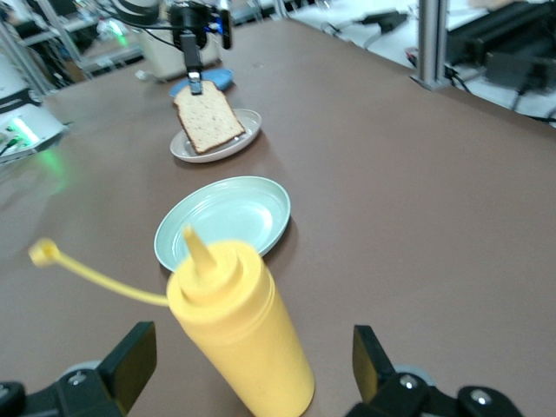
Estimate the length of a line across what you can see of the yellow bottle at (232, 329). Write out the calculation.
Actual span ≈ 5.9 cm
Endpoints: (201, 351), (280, 297)
Span in pixels = sqrt((280 - 201)^2 + (351 - 297)^2) = 96 px
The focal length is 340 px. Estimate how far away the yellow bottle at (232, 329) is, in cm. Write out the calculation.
Depth = focal length * actual span / span in pixels = 340 * 5.9 / 96 = 20.9 cm
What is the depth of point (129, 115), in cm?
101.2
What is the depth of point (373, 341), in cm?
12.9
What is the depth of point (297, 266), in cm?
40.4
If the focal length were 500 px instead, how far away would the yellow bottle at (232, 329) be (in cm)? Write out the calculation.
Depth = focal length * actual span / span in pixels = 500 * 5.9 / 96 = 30.7 cm
